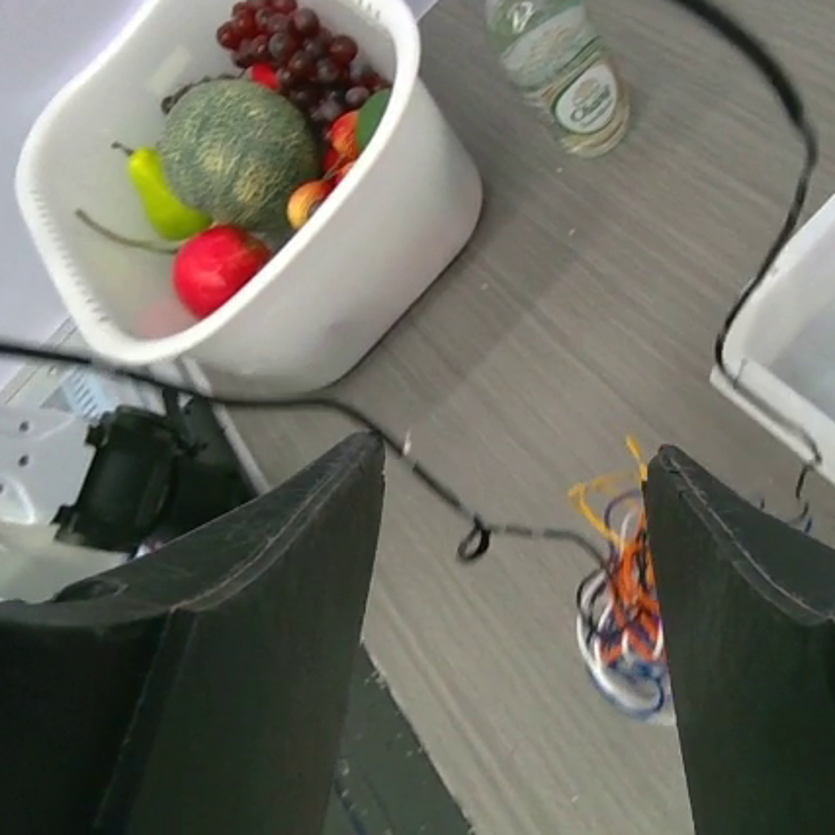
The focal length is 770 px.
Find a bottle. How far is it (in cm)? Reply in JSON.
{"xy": [546, 42], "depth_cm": 45.8}
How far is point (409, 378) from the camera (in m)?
0.547
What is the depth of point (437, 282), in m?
0.566
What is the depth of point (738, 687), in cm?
8.7
